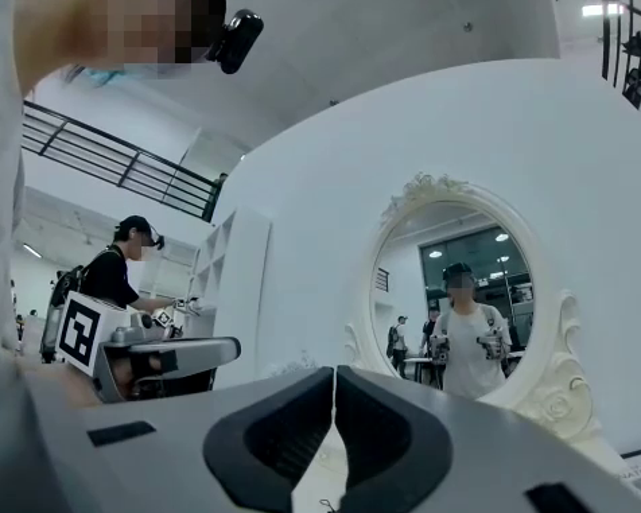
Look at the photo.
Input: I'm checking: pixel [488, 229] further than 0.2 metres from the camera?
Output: yes
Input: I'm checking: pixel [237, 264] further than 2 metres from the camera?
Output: no
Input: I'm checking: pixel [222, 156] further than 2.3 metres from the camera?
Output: yes
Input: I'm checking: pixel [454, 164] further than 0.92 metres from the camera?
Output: no
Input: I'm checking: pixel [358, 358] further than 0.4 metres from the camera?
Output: yes
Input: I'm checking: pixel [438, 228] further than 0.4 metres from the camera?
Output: yes
